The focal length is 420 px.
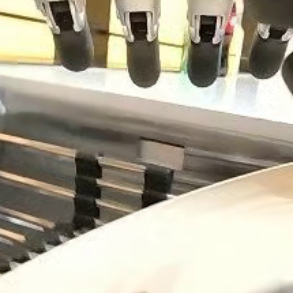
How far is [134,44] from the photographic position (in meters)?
0.183

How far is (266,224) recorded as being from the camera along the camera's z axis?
181 mm

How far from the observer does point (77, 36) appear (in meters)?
0.167

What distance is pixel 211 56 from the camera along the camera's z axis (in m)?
0.181

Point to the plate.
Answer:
[162,284]
